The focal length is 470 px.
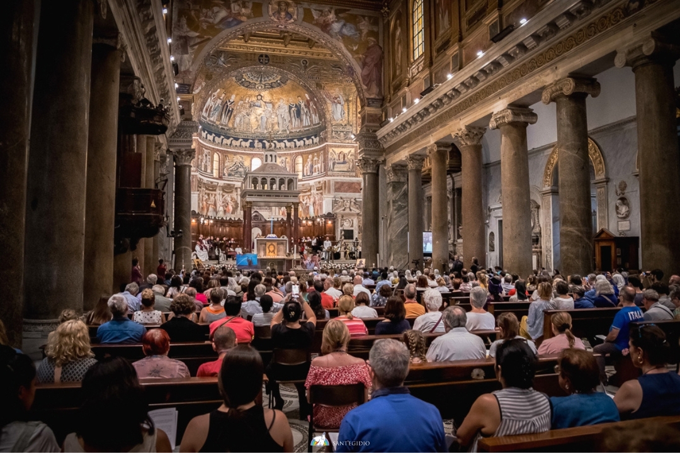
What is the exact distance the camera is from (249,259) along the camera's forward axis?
969 inches

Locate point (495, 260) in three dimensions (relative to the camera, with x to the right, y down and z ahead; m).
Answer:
(7.40, 1.63, 22.50)

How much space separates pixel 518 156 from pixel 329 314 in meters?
8.45

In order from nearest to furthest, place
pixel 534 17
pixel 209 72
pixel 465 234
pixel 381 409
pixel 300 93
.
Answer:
pixel 381 409
pixel 534 17
pixel 465 234
pixel 209 72
pixel 300 93

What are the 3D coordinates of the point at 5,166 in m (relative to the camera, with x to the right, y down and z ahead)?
(-3.66, -0.66, 5.19)

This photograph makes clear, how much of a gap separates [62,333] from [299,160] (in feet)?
121

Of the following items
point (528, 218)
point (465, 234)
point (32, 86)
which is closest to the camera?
point (32, 86)

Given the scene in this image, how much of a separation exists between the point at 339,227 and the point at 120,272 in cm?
2702

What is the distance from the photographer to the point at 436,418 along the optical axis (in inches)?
87.5

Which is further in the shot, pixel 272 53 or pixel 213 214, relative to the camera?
pixel 213 214

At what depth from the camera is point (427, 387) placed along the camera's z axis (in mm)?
3523

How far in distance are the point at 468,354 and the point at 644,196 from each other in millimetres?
7082

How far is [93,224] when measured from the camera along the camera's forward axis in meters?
8.48

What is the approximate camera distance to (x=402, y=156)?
2088cm

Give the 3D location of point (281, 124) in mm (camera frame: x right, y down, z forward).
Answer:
(-4834, -8439, 39312)

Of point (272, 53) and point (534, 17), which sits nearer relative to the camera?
point (534, 17)

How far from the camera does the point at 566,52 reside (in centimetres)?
1113

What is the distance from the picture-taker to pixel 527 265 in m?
13.4

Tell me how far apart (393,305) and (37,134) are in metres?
5.47

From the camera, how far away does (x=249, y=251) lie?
30438 millimetres

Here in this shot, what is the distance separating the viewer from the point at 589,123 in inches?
677

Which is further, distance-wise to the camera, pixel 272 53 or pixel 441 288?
pixel 272 53

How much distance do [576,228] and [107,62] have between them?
421 inches
